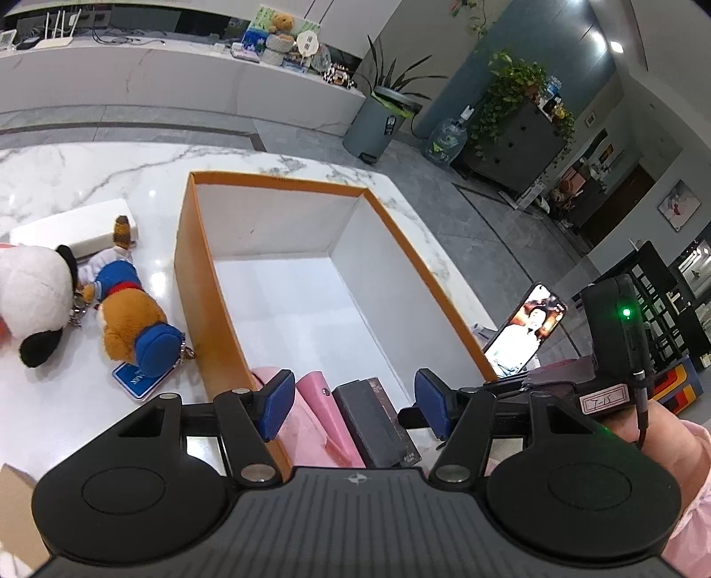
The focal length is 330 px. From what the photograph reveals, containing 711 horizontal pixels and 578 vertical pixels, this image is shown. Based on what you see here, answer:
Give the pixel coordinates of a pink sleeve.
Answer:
(695, 536)

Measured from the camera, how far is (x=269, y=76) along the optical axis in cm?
131.7

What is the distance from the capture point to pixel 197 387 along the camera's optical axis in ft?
0.802

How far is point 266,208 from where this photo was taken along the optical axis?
31.8cm

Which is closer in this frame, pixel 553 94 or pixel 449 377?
pixel 449 377

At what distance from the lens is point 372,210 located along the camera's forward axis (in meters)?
0.364

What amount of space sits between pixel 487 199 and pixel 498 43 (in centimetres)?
135.1

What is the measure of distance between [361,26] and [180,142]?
4.018 ft

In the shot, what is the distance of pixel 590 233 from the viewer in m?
3.728

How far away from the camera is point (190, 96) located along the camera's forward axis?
120.8cm

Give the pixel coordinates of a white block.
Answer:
(75, 231)

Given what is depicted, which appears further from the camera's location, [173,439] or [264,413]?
[264,413]

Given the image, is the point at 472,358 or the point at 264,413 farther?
the point at 472,358

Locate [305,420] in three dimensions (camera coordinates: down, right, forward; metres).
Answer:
(0.078, -0.033, 0.197)

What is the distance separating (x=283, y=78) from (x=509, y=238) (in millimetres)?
1885

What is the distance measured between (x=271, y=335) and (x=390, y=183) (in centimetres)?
51.3

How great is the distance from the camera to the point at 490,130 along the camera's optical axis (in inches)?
90.04

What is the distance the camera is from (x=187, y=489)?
50mm

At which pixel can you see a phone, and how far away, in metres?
(525, 334), 0.386 metres

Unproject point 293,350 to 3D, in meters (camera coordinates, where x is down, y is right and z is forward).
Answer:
(0.052, -0.063, 0.321)
